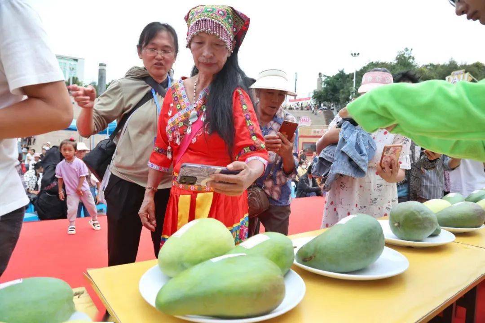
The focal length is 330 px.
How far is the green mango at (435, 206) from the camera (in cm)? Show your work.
Edge pixels: (423, 203), (451, 204)
Physical size: about 14.1 cm
Apparent size = sqrt((451 - 423)^2 + (204 - 203)^2) = 28 px
Depth = focal length * physical size / apparent size = 330 * 14.1 / 28 = 166.2 cm
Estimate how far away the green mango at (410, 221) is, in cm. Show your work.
Edge pixels: (388, 220), (437, 220)
Physical size: about 18.3 cm
Apparent size = 437 - 388 = 49 px
Depth = focal length * physical size / apparent size = 330 * 18.3 / 49 = 123.2 cm
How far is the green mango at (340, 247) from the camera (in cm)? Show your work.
Edge pixels: (303, 265), (375, 218)
Physical size: about 23.6 cm
Apparent size = sqrt((375 - 303)^2 + (265 - 218)^2) = 86 px
Depth = focal length * physical size / apparent size = 330 * 23.6 / 86 = 90.6 cm
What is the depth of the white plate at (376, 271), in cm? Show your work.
Edge pixels: (295, 251), (409, 266)
Physical size: about 32.7 cm
Apparent size = sqrt((409 - 295)^2 + (266 - 251)^2) = 115 px
Depth = focal length * physical size / apparent size = 330 * 32.7 / 115 = 93.8 cm
